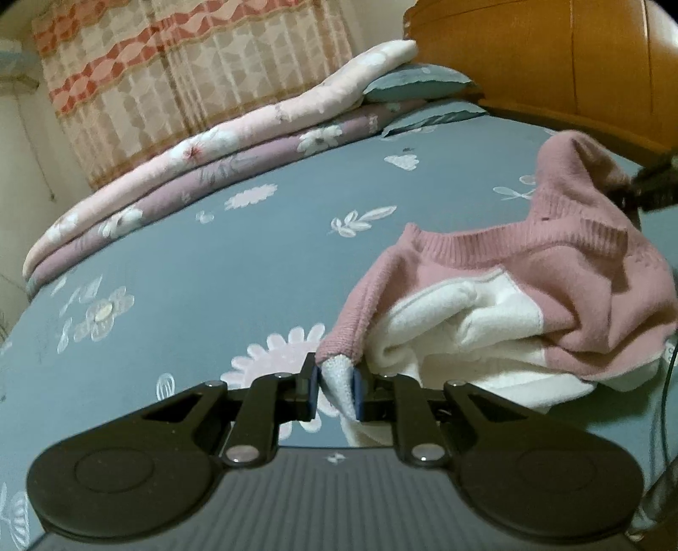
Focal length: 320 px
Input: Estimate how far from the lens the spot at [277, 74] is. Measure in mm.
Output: 1903 millimeters
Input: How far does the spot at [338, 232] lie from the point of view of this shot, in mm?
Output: 498 millimeters
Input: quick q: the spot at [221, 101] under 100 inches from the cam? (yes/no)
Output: yes
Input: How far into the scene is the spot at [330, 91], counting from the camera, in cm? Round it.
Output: 89 centimeters
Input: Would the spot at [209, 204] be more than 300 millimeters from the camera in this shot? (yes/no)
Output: yes
